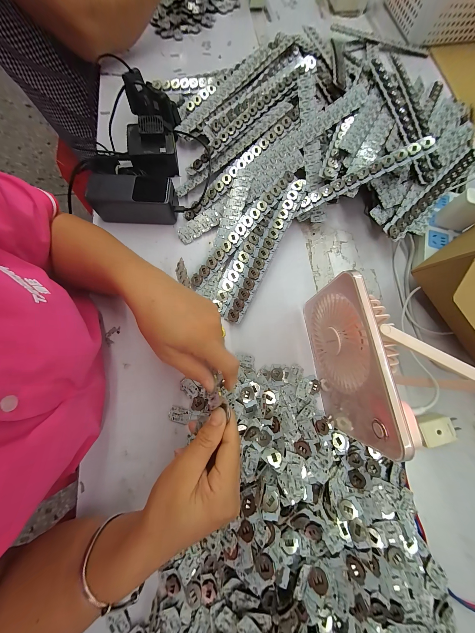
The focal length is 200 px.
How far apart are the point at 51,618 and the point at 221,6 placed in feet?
3.709

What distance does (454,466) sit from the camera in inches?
10.99

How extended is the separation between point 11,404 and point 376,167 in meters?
0.502

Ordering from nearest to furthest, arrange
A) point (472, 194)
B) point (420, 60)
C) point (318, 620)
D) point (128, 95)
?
1. point (318, 620)
2. point (472, 194)
3. point (128, 95)
4. point (420, 60)

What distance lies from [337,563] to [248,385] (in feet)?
0.682

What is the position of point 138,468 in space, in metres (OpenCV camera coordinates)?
(-0.131, 0.200, 0.263)

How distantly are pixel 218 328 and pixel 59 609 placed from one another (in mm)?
274

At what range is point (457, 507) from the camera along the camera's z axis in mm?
268

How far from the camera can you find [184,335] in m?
0.187

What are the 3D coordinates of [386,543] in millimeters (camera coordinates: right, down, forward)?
(177, 268, 235)

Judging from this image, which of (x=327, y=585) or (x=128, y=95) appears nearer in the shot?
(x=327, y=585)

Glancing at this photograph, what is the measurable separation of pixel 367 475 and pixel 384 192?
1.388 feet

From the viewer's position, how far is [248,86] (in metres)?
0.384

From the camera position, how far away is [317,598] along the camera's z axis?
0.207 meters

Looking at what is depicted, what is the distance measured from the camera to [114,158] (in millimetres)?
360

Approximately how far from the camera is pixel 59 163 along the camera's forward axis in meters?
0.717

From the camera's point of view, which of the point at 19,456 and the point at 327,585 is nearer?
the point at 19,456

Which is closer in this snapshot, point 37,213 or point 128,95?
point 37,213

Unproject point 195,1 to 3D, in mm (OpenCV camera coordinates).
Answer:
(-108, -804, 509)

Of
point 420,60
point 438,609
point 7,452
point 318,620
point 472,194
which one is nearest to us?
point 7,452

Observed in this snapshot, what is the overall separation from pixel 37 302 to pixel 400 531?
464 mm

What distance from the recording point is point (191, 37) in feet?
1.638

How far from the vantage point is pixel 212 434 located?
0.622ft
